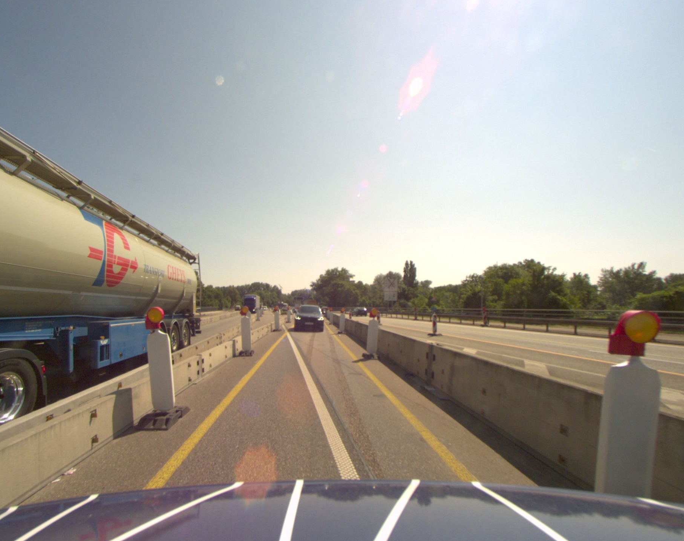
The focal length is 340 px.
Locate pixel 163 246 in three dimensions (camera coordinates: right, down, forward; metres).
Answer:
(-5.79, -0.77, 10.58)

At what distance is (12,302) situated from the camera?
13.3 ft

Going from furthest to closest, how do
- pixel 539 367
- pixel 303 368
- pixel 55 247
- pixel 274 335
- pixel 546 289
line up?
pixel 546 289 → pixel 274 335 → pixel 539 367 → pixel 303 368 → pixel 55 247

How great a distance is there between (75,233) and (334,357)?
779 centimetres

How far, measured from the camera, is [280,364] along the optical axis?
9353 millimetres

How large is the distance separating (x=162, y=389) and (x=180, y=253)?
8.46m

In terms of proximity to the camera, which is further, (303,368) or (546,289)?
(546,289)

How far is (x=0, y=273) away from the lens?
3.69 m

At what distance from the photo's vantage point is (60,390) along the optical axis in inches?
200

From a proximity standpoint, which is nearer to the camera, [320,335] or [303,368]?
[303,368]

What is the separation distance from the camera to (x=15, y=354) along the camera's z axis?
16.8 ft

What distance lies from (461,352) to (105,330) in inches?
476

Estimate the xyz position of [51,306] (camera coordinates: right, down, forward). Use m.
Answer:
(-4.61, 0.54, 4.87)

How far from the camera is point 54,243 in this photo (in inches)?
184

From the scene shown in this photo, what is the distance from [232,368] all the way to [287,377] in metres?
2.12

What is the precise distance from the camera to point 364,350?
13.2 m

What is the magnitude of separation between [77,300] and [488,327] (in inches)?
1038

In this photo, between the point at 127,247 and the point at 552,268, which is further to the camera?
the point at 552,268

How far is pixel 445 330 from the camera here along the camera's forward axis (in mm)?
24144

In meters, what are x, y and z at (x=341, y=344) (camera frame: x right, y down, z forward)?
(-0.12, 3.27, 14.75)

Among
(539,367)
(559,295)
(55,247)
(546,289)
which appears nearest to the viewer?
(55,247)

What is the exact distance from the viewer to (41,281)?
173 inches

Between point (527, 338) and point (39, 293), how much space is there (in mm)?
19981
